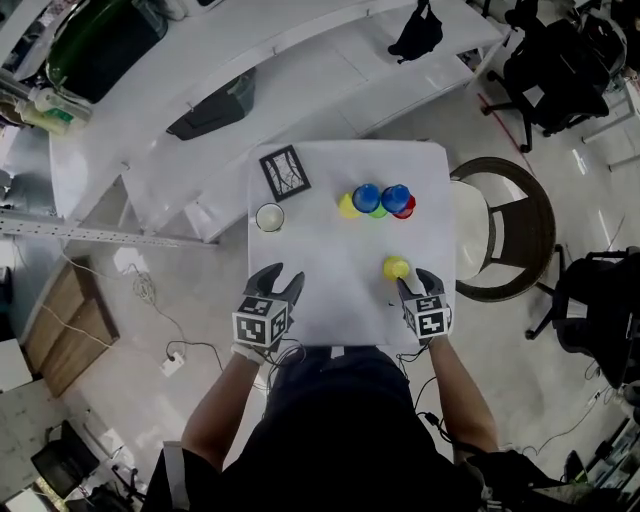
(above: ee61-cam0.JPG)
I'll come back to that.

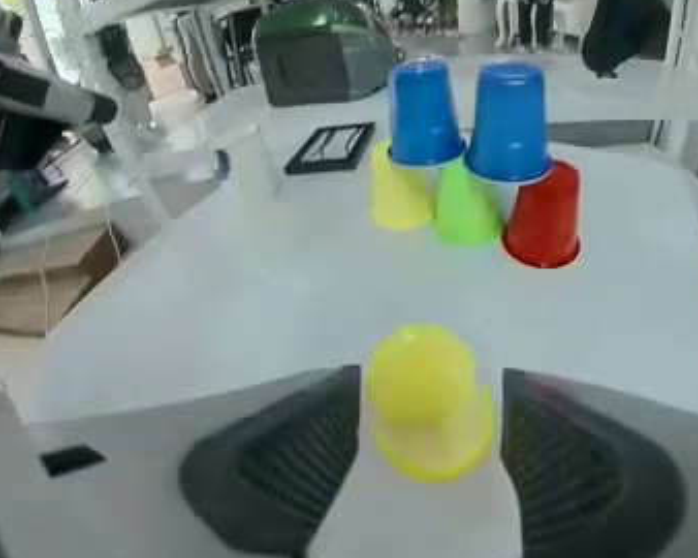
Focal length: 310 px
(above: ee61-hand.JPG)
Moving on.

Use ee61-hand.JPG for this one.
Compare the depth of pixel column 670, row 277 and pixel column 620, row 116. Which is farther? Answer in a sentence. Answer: From the camera's viewpoint, the farther of pixel column 670, row 277 and pixel column 620, row 116 is pixel column 620, row 116.
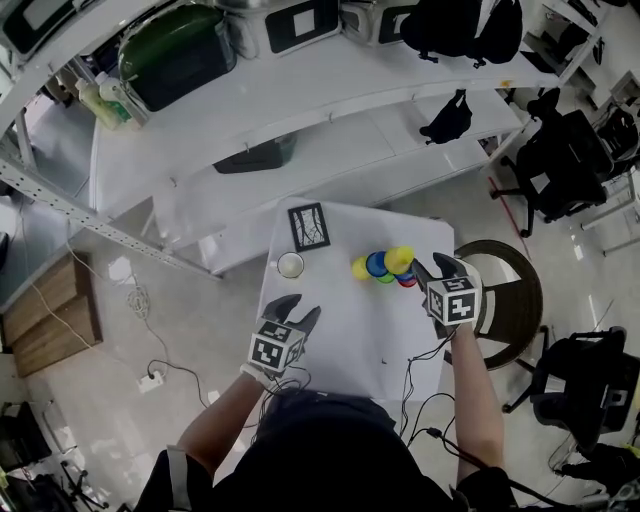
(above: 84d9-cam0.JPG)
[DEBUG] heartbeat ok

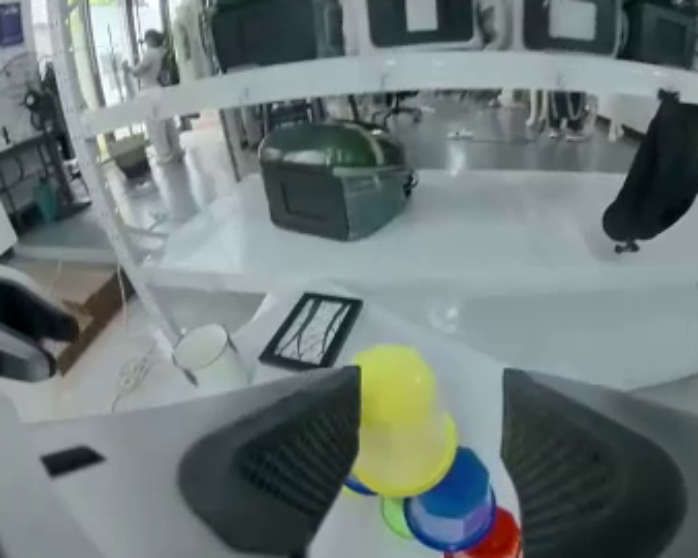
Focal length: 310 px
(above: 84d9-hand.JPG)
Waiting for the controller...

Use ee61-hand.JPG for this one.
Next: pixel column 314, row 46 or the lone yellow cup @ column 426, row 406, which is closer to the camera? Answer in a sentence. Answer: Of pixel column 314, row 46 and the lone yellow cup @ column 426, row 406, the one in front from the camera's view is the lone yellow cup @ column 426, row 406.
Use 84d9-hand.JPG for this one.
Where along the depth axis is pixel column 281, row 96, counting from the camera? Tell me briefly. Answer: The depth of pixel column 281, row 96 is 0.426 m.
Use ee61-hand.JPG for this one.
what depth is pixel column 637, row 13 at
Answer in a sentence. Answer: Seen from the camera, pixel column 637, row 13 lies at a depth of 0.261 m.
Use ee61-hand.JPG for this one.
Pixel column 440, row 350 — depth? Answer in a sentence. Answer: The distance from the camera to pixel column 440, row 350 comes out to 0.134 m.
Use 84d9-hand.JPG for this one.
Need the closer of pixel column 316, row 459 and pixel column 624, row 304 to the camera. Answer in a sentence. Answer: For pixel column 316, row 459 versus pixel column 624, row 304, closer to the camera is pixel column 316, row 459.
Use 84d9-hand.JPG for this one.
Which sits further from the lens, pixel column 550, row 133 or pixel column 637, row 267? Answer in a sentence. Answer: Of the two, pixel column 637, row 267 and pixel column 550, row 133, the farther is pixel column 550, row 133.
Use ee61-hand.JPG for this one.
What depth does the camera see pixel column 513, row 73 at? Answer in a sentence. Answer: The camera sees pixel column 513, row 73 at a depth of 0.155 m.
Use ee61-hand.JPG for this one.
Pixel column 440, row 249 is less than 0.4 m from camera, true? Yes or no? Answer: Yes.
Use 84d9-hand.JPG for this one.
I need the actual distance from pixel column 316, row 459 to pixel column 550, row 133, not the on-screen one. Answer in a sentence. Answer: The actual distance between pixel column 316, row 459 and pixel column 550, row 133 is close to 3.577 m.
